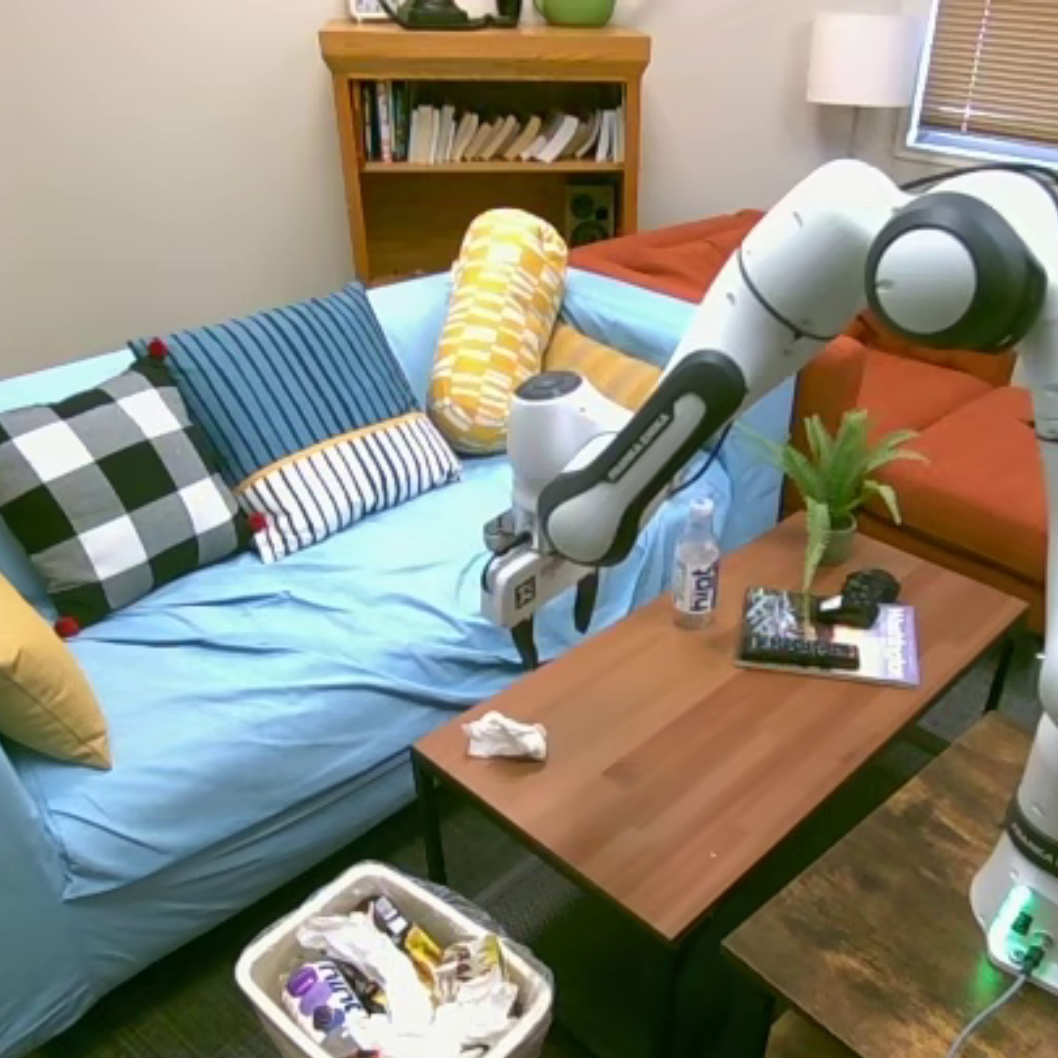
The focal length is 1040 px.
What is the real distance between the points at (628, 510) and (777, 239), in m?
0.26
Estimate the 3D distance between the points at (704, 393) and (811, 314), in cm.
10.3
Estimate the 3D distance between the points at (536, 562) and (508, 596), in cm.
4.9
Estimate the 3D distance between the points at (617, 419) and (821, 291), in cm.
27.3
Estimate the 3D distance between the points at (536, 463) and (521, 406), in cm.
5.8
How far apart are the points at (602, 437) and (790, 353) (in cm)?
22.8
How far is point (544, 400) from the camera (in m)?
0.99
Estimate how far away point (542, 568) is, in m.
1.12
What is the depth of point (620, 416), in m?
1.01
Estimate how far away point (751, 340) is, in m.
0.83
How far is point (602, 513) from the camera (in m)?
0.93
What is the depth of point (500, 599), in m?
1.09
